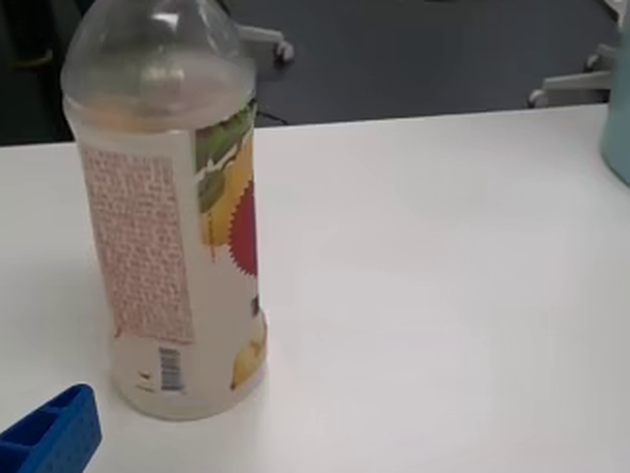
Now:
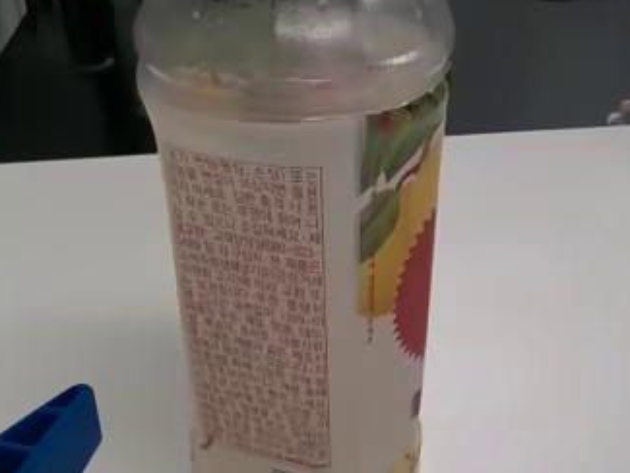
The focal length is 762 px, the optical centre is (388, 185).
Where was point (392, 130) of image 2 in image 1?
[212, 137]
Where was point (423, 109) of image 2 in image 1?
[232, 124]
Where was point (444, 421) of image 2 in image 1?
[291, 328]
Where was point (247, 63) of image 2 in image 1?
[124, 101]
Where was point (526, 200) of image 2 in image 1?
[378, 174]
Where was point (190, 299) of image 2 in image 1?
[101, 238]
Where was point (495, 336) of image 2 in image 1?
[336, 272]
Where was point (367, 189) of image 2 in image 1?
[201, 170]
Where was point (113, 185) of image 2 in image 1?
[53, 166]
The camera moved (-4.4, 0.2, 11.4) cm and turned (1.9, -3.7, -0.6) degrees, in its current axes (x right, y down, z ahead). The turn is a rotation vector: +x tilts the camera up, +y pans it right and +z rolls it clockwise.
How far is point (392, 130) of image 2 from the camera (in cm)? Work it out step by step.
In image 1: (212, 137)
Lens distortion: small
Without the rotation = (212, 137) rotated by (-1.9, 3.7, 0.6) degrees = (264, 161)
Shift in x = 264 - 392 = -128 px
Pixels from centre = 264 - 388 = -124 px
Depth = (focal length * move right - pixels from centre * move ahead) / shift = (762 * (-4.4) - (-124) * 11.4) / (-128) = (-3352.8 - (-1413.6)) / (-128) = -1939.2 / (-128) = 15.2 cm
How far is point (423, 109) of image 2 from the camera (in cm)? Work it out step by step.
In image 1: (232, 124)
Lens distortion: small
Without the rotation = (232, 124) rotated by (-1.9, 3.7, 0.6) degrees = (283, 149)
Shift in x = 283 - 423 = -140 px
Pixels from centre = 283 - 388 = -105 px
Depth = (focal length * move right - pixels from centre * move ahead) / shift = (762 * (-4.4) - (-105) * 11.4) / (-140) = (-3352.8 - (-1197)) / (-140) = -2155.8 / (-140) = 15.4 cm
